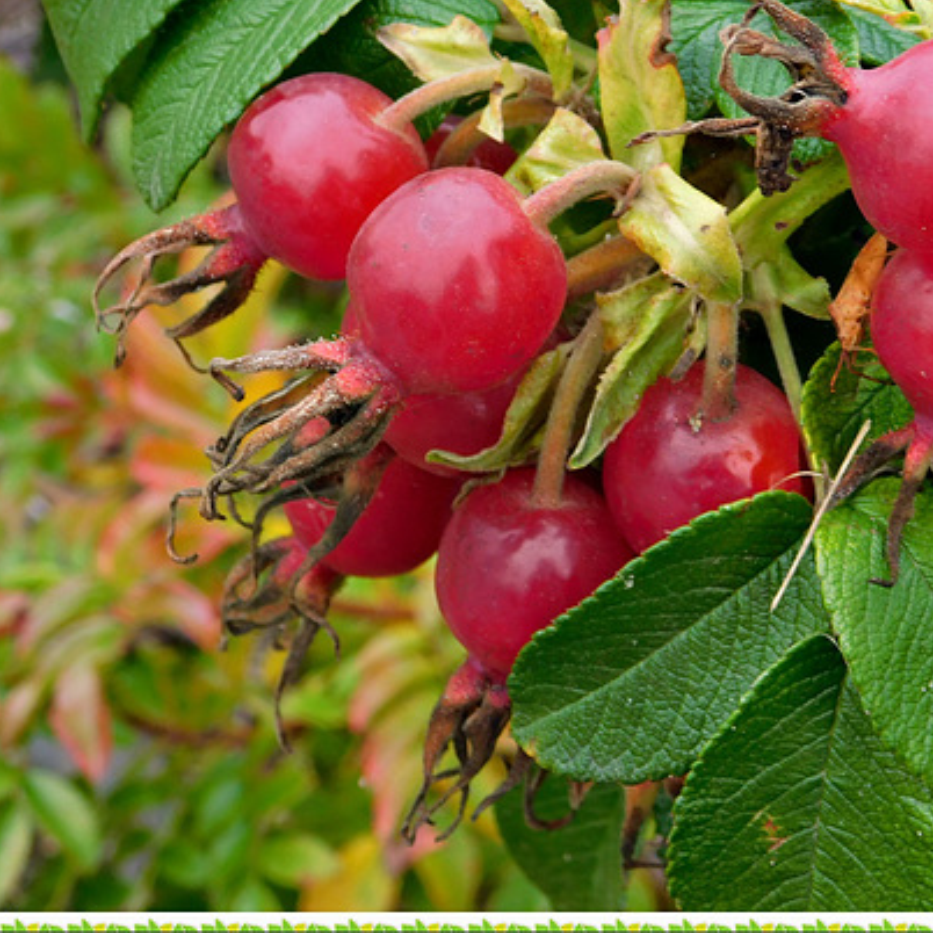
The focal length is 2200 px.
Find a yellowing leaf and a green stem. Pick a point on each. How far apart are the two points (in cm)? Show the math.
Yellowing leaf: at (641, 38), depth ≈ 22.9 cm
Green stem: at (567, 411), depth ≈ 23.3 cm
Offset across the image ≈ 4.0 cm
Depth offset = 23.3 − 22.9 = 0.4 cm
Distance = √(offset across the image² + depth offset²) = √(4.0² + 0.4²) = 4.0 cm
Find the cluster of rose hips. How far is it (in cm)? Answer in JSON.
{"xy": [683, 432], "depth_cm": 22.7}
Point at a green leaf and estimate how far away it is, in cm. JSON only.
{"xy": [917, 639], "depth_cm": 22.2}
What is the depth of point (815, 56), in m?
0.21
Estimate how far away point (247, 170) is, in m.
0.23
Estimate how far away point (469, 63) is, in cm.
24.2
